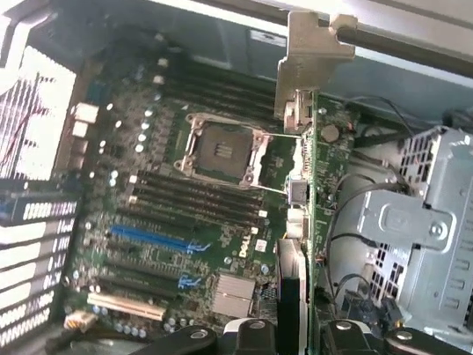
**Nudge the CPU socket a little rightward in the picture: are the silver bracket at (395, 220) and the CPU socket then closer together or further apart?**
closer together

**Slicing the image top to bottom at a point between the silver bracket and the CPU socket, would the CPU socket be in the left or right half?**
left

**If this photo were flipped upside down, would the CPU socket appear below the silver bracket?**
yes

